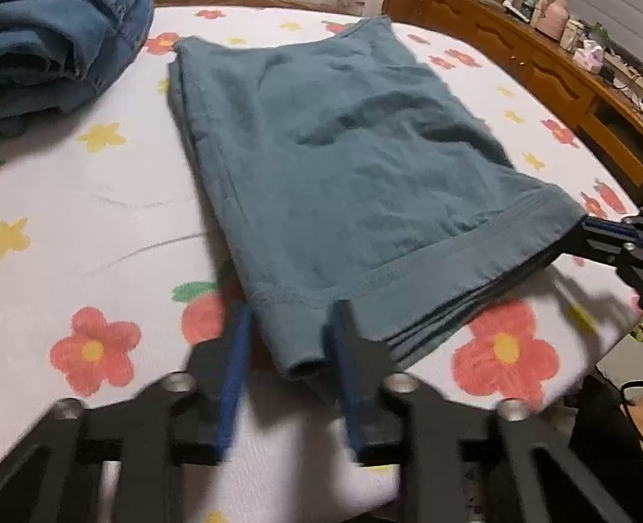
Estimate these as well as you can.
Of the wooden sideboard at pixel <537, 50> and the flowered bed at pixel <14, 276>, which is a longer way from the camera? The wooden sideboard
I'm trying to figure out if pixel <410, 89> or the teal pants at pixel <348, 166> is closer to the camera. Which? The teal pants at pixel <348, 166>
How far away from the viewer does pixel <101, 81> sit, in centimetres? 19.6 cm
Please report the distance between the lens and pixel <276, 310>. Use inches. 4.8 in
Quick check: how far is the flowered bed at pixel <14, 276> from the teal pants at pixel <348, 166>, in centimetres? 17.2 cm
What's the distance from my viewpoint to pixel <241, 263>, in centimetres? 13.8 cm
